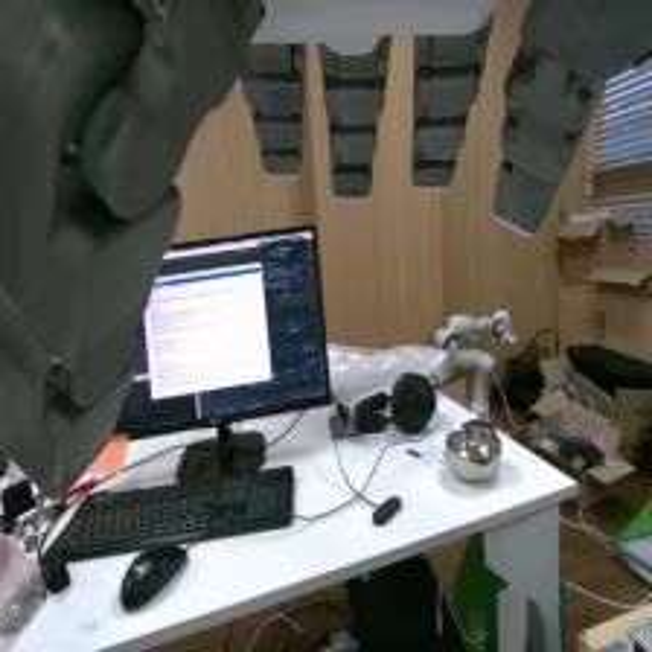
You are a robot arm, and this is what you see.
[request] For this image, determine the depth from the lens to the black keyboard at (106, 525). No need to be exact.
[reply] The black keyboard at (106, 525) sits about 30 inches away.
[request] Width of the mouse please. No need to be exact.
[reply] That'd be about 2 inches.
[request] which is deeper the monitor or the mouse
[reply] The monitor is further.
